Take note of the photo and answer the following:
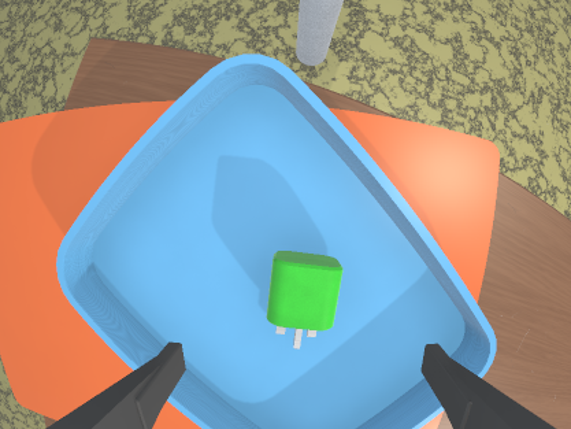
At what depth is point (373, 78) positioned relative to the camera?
34.18 inches

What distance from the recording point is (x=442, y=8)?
0.84 meters

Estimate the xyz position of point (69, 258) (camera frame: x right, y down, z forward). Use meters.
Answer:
(-0.151, 0.025, 0.182)

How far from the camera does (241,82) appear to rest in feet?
0.64

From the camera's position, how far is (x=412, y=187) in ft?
0.70

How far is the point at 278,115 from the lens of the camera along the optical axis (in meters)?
0.21

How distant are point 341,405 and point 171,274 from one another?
0.568 feet

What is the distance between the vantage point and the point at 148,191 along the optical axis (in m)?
0.21

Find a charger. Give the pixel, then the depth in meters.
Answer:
(303,292), 0.179 meters

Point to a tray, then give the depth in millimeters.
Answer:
(212, 263), 215 millimeters

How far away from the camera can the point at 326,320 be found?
0.595 feet

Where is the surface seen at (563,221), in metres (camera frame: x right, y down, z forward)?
(0.258, -0.003, 0.213)

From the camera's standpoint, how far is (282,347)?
8.66 inches

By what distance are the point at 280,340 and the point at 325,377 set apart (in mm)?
49
